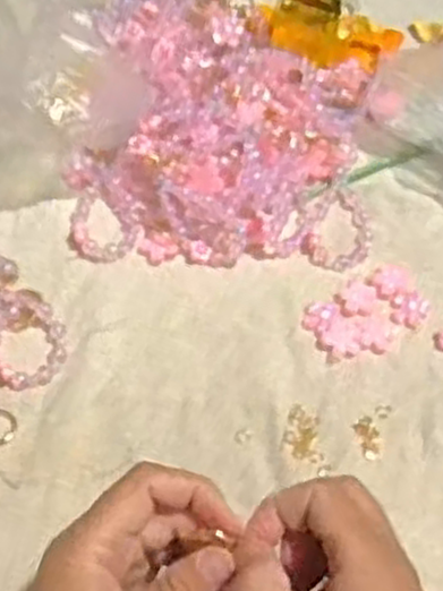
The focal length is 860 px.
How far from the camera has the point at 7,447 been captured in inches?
19.20

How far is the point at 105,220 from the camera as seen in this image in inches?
22.03

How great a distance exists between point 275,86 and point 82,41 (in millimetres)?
135

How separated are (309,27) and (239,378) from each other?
0.260 m

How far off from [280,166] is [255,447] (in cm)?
18.2

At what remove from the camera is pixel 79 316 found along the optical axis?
526 millimetres

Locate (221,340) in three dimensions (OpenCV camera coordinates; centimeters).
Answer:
(0.0, 2.7, 52.2)

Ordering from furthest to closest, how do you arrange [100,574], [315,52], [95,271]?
[315,52] > [95,271] > [100,574]

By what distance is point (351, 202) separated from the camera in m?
0.562

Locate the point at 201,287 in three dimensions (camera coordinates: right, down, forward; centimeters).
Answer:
(-1.2, -0.5, 54.0)

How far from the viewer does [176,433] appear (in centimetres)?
49.2

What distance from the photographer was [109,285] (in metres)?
0.541

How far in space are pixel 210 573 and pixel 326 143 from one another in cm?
31.3

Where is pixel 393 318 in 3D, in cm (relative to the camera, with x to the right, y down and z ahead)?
(10.6, 1.4, 52.3)

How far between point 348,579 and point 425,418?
0.598 ft

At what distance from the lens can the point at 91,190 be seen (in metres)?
0.568

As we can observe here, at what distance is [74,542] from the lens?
34.8cm

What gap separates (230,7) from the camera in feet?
2.076

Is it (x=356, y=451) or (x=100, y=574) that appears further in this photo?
(x=356, y=451)

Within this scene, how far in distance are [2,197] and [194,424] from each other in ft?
0.665

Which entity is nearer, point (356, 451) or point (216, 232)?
point (356, 451)

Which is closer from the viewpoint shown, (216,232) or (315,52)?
(216,232)

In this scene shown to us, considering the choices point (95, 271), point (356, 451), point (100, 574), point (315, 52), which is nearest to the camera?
point (100, 574)
